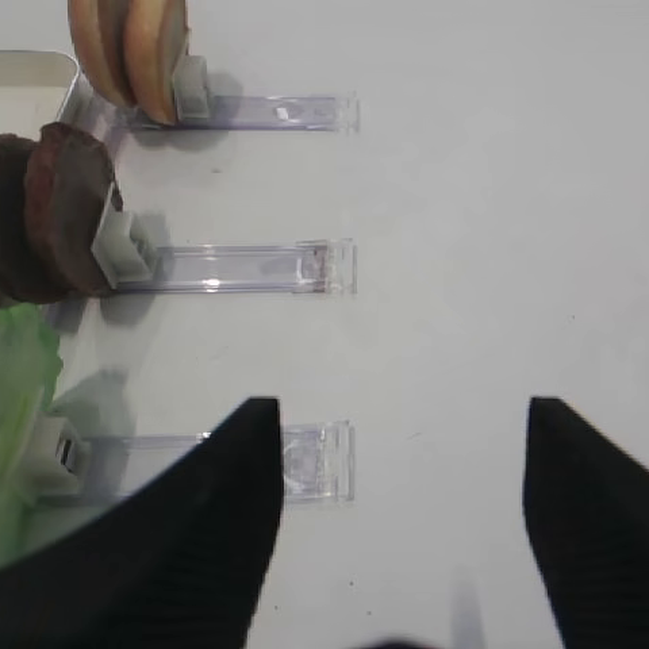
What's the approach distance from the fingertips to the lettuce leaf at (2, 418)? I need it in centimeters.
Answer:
Still 13.1 cm.
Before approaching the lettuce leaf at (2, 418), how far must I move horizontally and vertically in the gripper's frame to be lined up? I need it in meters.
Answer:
The gripper should go 0.163 m left and 0.075 m down.
